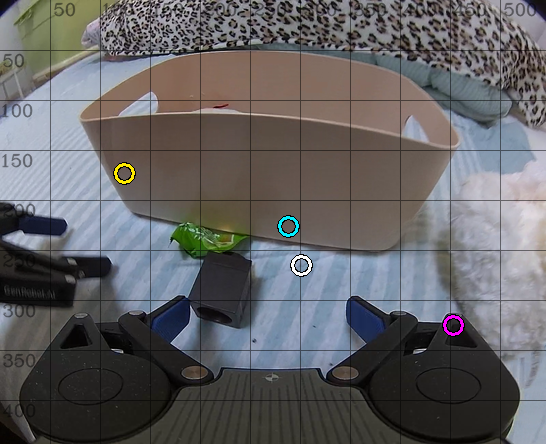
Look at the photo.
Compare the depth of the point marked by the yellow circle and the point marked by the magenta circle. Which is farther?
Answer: The point marked by the yellow circle
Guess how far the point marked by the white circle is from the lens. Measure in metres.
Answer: 0.199 m
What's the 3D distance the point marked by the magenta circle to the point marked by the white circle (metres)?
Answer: 0.135 m
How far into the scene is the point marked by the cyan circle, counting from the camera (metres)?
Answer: 0.188 m
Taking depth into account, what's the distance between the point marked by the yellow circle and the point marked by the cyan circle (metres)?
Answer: 0.135 m
